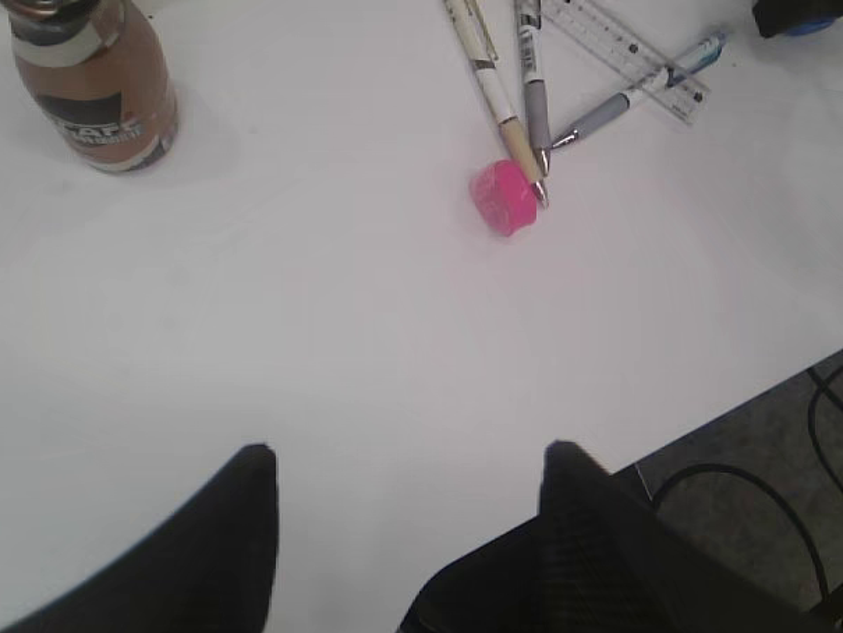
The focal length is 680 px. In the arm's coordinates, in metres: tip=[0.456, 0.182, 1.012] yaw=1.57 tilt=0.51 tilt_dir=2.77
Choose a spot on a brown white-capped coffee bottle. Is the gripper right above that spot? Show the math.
Brown white-capped coffee bottle: at (92, 77)
Going straight down, the gripper lands at: (312, 417)
Error right in the image: about -0.093 m
Error up in the image: about 0.133 m
Image right, in the arm's axes = (cos(yaw), sin(yaw)) = (cos(1.57), sin(1.57)) = (0.001, 1.000)
Image up, in the arm's axes = (-sin(yaw), cos(yaw)) = (-1.000, 0.001)
Move = error right * image right + error up * image up = -0.093 * (0.001, 1.000) + 0.133 * (-1.000, 0.001) = (-0.133, -0.093) m
New position = tip + move = (0.456, 0.182) + (-0.133, -0.093) = (0.323, 0.089) m
Length of the move = sqrt((-0.133)^2 + (-0.093)^2) = 0.162 m
Lined up (within 0.02 m)? 0.162 >= 0.02, so no
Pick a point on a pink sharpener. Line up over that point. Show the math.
Pink sharpener: at (506, 198)
Going straight down, the gripper lands at: (312, 417)
Error right in the image: about 0.097 m
Error up in the image: about 0.116 m
Image right, in the arm's axes = (cos(yaw), sin(yaw)) = (cos(1.57), sin(1.57)) = (0.001, 1.000)
Image up, in the arm's axes = (-sin(yaw), cos(yaw)) = (-1.000, 0.001)
Move = error right * image right + error up * image up = 0.097 * (0.001, 1.000) + 0.116 * (-1.000, 0.001) = (-0.116, 0.097) m
New position = tip + move = (0.456, 0.182) + (-0.116, 0.097) = (0.340, 0.279) m
Length of the move = sqrt((-0.116)^2 + 0.097^2) = 0.151 m
Lined up before moving (within 0.02 m)? 0.151 >= 0.02, so no
